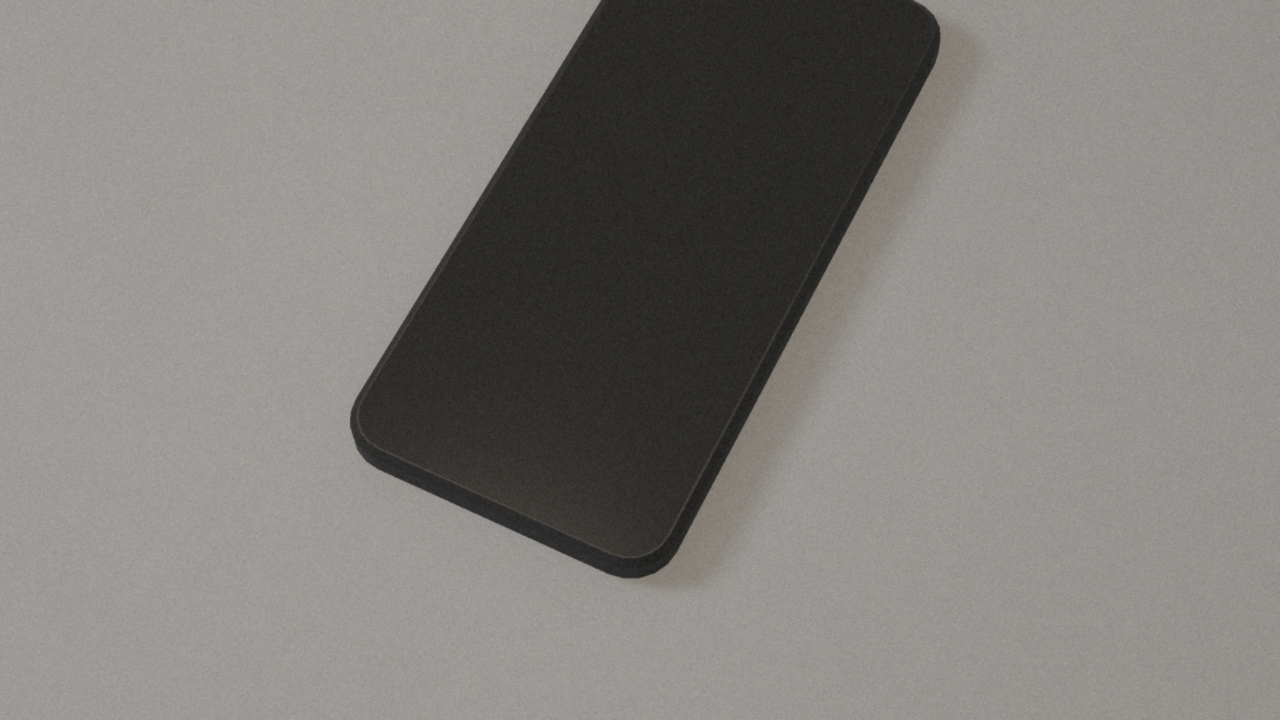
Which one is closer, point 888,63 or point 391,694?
point 391,694

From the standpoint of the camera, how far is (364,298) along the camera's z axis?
483 millimetres

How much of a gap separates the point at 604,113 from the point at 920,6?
0.239ft

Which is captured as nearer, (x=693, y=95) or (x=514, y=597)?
(x=514, y=597)

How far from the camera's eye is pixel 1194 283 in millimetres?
480

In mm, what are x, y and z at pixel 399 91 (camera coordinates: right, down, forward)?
(-52, -58, 506)

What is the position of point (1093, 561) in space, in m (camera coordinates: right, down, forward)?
(0.087, 0.039, 0.452)

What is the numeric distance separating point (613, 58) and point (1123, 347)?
123mm

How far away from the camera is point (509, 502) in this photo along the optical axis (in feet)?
1.482

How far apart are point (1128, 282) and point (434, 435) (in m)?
0.145

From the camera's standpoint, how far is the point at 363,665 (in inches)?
17.54

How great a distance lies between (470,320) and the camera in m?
0.470

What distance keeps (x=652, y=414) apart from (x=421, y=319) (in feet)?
0.168

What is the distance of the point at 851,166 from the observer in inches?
19.11

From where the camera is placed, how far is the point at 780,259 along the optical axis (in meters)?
0.475

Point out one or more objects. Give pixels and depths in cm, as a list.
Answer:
- phone (642, 266): 47.5 cm

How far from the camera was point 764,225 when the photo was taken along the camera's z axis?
479 mm

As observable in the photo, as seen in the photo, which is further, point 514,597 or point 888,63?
point 888,63
